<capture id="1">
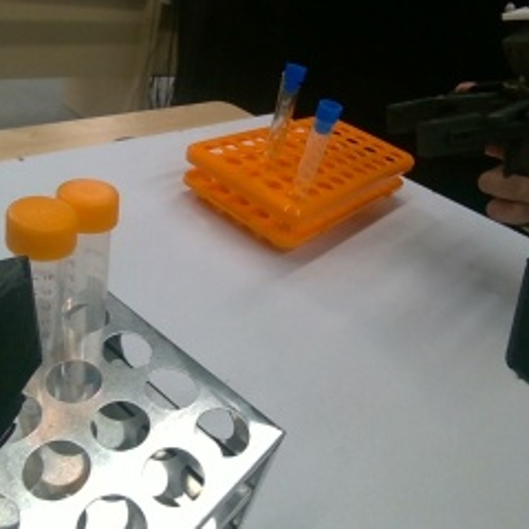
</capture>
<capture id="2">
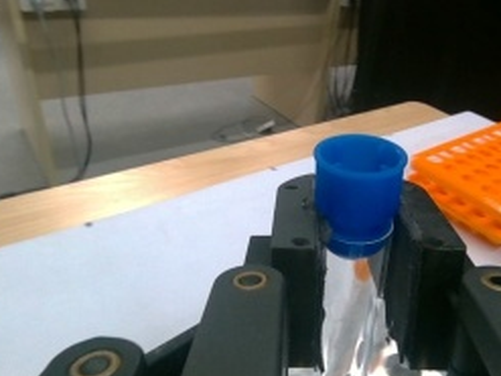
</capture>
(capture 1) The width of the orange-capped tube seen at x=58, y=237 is 1.9 centimeters.
